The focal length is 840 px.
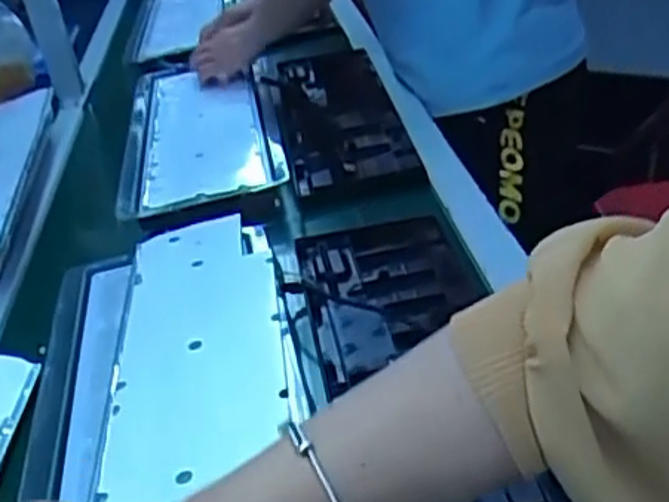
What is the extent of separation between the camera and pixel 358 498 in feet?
1.147

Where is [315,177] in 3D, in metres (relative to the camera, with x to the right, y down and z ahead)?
(-0.020, -0.075, 0.852)

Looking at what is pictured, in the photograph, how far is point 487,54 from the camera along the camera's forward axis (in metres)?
0.947

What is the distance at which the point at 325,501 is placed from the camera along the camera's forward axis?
1.121ft

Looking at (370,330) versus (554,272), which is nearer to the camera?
(554,272)

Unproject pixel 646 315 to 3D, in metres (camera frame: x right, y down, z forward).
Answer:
(0.111, 0.023, 0.298)

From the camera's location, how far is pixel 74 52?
1.272 m

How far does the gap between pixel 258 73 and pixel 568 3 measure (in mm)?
401

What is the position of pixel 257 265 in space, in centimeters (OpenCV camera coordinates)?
(-6.2, 1.1, 67.5)

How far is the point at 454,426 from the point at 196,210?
0.509 meters

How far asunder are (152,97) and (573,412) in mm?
876

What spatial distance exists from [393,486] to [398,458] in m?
0.014

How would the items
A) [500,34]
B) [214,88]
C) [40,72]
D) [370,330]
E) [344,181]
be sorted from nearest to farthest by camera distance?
[370,330], [344,181], [500,34], [214,88], [40,72]

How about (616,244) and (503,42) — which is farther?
(503,42)

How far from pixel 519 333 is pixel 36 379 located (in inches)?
16.19

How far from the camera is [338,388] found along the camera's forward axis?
0.580 m

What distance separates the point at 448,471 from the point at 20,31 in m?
1.046

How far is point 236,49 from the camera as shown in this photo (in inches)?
42.89

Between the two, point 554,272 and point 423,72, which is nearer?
point 554,272

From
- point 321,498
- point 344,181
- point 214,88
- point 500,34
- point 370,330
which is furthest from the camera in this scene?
point 214,88

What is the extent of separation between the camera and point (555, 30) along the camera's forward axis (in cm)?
96.7

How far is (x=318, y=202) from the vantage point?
0.812 metres

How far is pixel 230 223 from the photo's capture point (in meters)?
0.735
